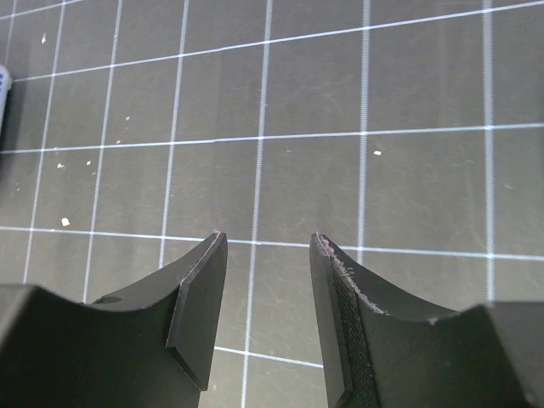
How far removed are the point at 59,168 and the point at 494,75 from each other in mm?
502

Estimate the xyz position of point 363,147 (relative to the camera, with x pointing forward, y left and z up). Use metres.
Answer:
(0.314, -0.085, 0.053)

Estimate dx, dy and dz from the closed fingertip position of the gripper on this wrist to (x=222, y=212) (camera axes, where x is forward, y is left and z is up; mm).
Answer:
(202, 51, 8)

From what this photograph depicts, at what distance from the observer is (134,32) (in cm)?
42.4

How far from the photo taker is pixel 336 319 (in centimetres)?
9.6

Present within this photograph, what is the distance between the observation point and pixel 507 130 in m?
0.28

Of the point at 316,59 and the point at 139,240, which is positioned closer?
the point at 316,59

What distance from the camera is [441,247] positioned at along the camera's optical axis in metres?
0.28

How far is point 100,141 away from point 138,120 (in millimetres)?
61

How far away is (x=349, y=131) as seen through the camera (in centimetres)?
32.0

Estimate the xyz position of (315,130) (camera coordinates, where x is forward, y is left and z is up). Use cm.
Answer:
(33.0, -4.2, 7.3)

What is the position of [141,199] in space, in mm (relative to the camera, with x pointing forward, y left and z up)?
(387, 154, 5)

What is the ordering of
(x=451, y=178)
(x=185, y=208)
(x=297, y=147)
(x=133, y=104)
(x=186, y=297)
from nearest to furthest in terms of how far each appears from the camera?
(x=186, y=297), (x=451, y=178), (x=297, y=147), (x=185, y=208), (x=133, y=104)

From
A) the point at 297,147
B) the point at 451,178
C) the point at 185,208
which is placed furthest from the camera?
the point at 185,208

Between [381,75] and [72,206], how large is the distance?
39.3cm

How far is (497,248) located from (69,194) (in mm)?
473

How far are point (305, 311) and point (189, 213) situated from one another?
16.0 centimetres

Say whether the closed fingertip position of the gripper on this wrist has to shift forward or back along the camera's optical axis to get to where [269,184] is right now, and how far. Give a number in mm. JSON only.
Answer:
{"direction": "forward", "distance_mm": 189}

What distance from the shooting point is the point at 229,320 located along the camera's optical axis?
0.33 m

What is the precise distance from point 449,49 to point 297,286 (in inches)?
10.19

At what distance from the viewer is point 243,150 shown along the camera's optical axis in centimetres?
35.3

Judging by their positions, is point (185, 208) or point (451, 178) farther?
point (185, 208)

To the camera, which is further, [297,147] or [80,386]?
[297,147]

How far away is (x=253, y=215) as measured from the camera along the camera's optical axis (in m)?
0.34

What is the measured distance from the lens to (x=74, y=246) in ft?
1.34

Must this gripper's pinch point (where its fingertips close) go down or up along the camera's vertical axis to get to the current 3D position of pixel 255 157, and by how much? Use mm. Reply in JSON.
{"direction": "up", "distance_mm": 66}

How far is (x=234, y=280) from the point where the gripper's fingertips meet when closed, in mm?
201
